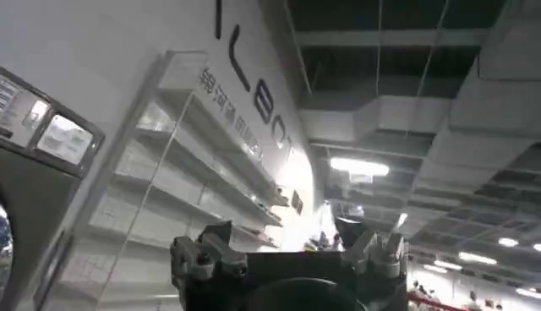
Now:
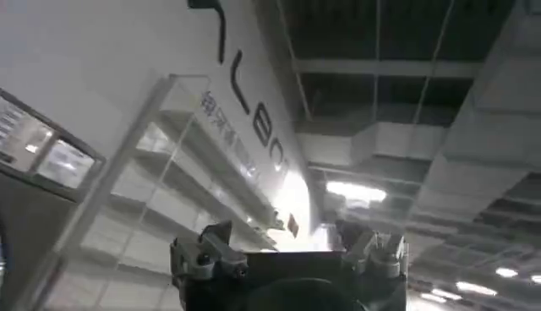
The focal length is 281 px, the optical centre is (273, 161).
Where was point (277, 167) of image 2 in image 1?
[280, 145]
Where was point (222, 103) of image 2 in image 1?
[222, 80]
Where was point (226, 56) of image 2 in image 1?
[223, 31]
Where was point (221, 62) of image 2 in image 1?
[218, 38]
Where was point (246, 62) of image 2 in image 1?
[245, 36]
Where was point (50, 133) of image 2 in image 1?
[47, 107]
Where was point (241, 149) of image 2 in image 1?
[243, 126]
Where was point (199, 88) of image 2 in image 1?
[198, 64]
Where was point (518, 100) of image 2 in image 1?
[527, 68]
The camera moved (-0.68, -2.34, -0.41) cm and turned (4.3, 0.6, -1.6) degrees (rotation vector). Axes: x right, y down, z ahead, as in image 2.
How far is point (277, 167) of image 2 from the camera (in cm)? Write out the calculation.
Match in image 1: (280, 145)
Lens distortion: small
With the camera's turn undone = (280, 145) rotated by (-4.3, -0.6, 1.6) degrees = (277, 166)
Shift in y = 166 - 167 = -1 px, too small to triangulate
Depth by eye ~ 456.5 cm
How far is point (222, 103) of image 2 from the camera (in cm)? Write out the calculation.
Match in image 1: (222, 80)
Lens distortion: small
With the camera's turn undone = (222, 80) rotated by (-4.3, -0.6, 1.6) degrees = (222, 101)
Shift in y = 101 - 103 = -2 px, too small to triangulate
Depth by eye ~ 279.4 cm
